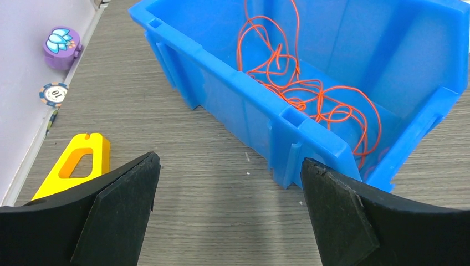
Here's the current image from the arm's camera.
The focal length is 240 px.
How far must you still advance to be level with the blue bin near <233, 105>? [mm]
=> 57 mm
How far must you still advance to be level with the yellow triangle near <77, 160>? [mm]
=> 63 mm
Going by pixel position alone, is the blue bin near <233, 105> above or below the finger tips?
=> above
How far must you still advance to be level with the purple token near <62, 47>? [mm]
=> 250 mm
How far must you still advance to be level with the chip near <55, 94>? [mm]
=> 173 mm
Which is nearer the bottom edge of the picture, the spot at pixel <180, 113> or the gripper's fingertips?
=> the gripper's fingertips
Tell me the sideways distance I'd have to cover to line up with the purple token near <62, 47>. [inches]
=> 10.1 in to the left
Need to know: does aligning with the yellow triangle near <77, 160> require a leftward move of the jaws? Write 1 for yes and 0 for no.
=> 1
